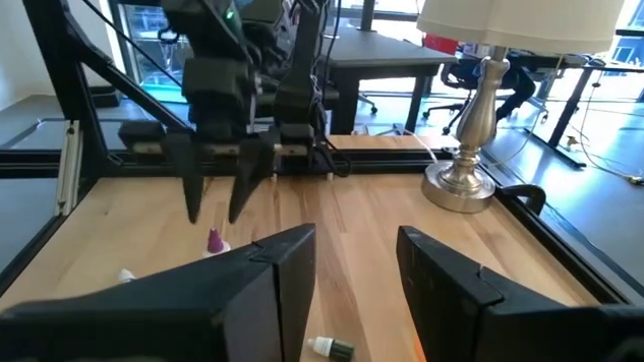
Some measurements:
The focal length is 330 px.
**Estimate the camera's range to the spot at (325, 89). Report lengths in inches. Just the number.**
36.1

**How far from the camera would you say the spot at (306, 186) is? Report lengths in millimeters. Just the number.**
613

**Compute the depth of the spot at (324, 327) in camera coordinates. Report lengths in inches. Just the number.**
14.5

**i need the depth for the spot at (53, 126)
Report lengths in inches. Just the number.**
107.1

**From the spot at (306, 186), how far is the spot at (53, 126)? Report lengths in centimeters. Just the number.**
305.4

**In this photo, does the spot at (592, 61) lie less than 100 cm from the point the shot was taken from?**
no

